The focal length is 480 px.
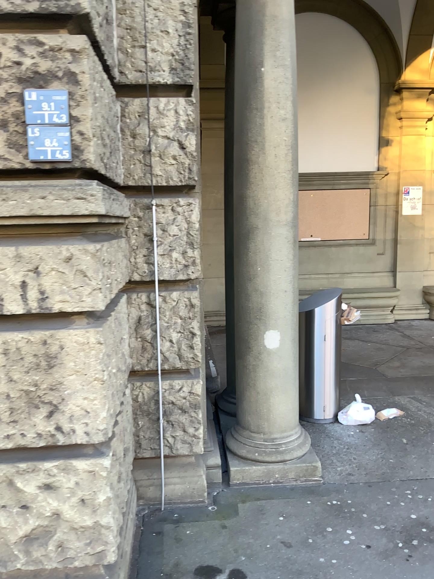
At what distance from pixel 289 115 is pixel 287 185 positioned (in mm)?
413

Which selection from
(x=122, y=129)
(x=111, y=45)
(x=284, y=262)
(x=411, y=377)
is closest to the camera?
(x=111, y=45)

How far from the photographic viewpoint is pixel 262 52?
8.98ft

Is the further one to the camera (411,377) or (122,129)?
(411,377)

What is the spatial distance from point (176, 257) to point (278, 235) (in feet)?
2.20

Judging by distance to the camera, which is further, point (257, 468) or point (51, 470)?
point (257, 468)

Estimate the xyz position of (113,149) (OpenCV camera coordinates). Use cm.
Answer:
(-50, -65, 234)

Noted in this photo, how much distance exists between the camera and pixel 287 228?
9.51 feet

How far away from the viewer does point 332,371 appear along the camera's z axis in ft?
12.5

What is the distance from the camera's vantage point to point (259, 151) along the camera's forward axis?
2.82 metres

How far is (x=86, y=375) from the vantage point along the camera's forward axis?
178 centimetres

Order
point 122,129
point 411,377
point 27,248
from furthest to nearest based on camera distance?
point 411,377 > point 122,129 > point 27,248

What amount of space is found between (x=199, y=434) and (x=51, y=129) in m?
1.84

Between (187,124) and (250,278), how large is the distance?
973 millimetres

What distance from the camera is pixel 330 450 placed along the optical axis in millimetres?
3350

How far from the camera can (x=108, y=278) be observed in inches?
69.9

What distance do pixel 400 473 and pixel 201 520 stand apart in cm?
132

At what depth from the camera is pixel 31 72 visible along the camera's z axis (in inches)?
64.0

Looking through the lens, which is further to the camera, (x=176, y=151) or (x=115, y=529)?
(x=176, y=151)

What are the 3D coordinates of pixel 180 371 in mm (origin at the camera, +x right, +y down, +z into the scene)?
(-197, 492, 2693)

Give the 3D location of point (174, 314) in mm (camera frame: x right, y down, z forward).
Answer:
(-230, 171, 2633)

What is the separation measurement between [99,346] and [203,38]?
8.92ft

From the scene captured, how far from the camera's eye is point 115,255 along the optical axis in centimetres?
186
